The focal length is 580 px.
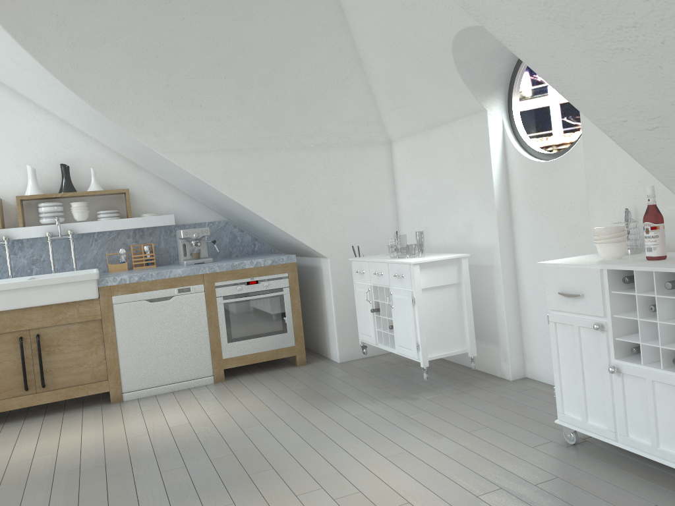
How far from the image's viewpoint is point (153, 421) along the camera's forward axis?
392cm

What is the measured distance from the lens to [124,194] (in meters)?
5.41

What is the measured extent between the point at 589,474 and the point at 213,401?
262cm

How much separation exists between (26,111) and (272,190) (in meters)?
2.31

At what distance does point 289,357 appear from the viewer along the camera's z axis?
5431mm

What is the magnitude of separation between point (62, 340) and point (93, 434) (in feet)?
2.90

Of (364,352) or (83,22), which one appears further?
(364,352)

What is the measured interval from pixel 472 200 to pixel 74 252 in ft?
11.0

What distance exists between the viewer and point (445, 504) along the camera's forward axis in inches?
96.1

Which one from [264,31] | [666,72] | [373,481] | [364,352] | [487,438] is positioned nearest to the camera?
[666,72]

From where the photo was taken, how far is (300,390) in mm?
4319

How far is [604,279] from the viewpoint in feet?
8.48

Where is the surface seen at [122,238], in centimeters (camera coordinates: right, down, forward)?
(-198, 3, 538)

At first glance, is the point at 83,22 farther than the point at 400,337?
No

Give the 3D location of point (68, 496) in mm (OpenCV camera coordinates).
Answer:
(-1326, 1289, 2884)

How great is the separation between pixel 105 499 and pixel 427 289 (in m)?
2.24

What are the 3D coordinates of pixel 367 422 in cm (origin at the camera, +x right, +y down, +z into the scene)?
(18, 112, 350)

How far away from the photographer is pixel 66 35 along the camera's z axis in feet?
11.7

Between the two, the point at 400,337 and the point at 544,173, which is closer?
the point at 544,173

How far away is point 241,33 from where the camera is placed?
391 centimetres

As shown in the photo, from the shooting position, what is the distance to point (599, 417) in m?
2.69

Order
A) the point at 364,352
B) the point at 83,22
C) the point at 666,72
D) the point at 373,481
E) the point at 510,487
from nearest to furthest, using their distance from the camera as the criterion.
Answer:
1. the point at 666,72
2. the point at 510,487
3. the point at 373,481
4. the point at 83,22
5. the point at 364,352

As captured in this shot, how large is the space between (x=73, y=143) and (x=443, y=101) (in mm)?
3303
